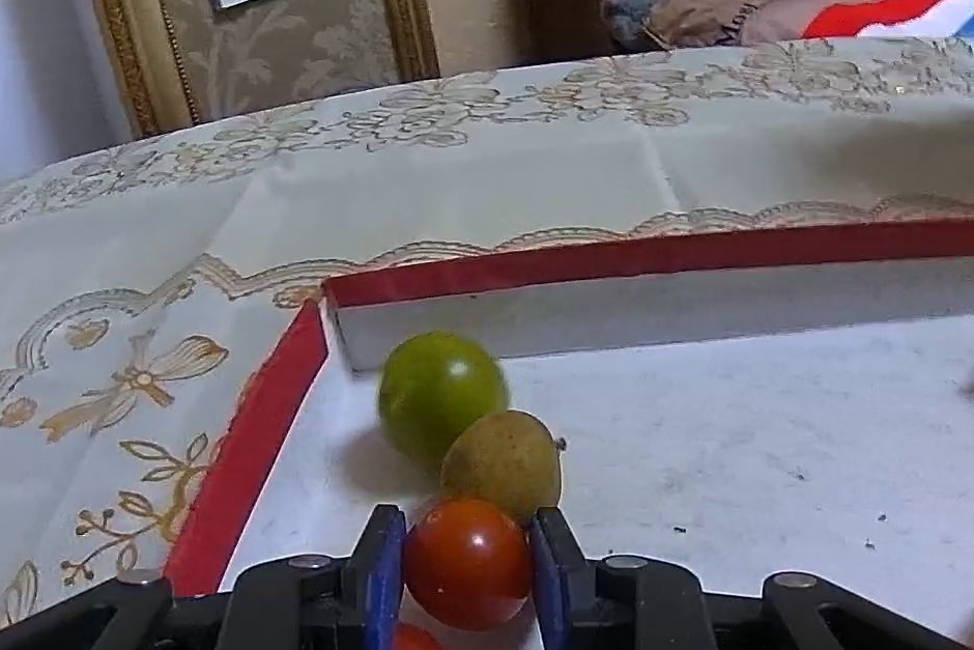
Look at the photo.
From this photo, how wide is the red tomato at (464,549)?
25 millimeters
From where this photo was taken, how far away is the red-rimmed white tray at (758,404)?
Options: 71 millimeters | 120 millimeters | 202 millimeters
202 millimeters
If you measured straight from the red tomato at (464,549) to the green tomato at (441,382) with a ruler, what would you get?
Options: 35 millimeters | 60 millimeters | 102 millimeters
60 millimeters
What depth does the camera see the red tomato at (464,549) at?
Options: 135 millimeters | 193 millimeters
135 millimeters
